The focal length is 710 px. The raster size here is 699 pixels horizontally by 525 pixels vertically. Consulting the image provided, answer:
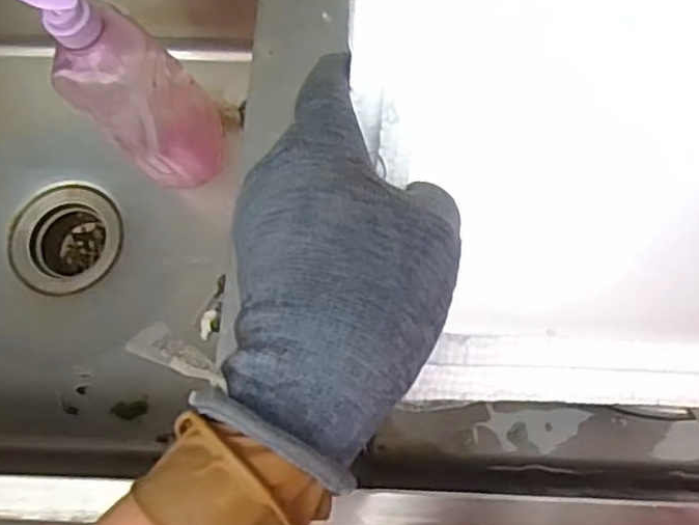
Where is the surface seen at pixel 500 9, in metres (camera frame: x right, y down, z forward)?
(0.105, -0.174, 0.470)

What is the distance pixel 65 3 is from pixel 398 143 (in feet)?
0.791

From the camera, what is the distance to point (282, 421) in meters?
0.187

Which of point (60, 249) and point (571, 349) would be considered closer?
point (571, 349)

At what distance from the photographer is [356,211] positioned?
0.676 feet

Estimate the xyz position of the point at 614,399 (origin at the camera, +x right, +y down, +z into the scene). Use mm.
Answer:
(96, 49, 247)

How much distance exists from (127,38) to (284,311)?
1.503ft

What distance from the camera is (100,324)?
0.802 metres

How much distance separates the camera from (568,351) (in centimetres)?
24.1

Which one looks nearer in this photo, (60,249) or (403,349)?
(403,349)

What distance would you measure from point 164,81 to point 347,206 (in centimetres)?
45.8

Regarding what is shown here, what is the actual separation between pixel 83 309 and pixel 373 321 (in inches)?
26.29

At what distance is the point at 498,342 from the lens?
239mm

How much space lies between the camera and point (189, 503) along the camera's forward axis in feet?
0.603

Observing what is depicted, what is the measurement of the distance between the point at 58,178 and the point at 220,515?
694 millimetres

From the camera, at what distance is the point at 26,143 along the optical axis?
801mm

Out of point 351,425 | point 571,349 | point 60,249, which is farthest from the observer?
point 60,249

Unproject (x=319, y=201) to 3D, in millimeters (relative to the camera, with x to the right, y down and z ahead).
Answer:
(-8, -18, 206)

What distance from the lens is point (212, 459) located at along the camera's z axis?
18.7 centimetres

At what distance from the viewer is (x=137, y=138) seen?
685 millimetres

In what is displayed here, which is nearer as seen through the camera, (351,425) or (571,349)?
(351,425)

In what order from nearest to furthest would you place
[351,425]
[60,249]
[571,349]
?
1. [351,425]
2. [571,349]
3. [60,249]

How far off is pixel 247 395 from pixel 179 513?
3.2 cm
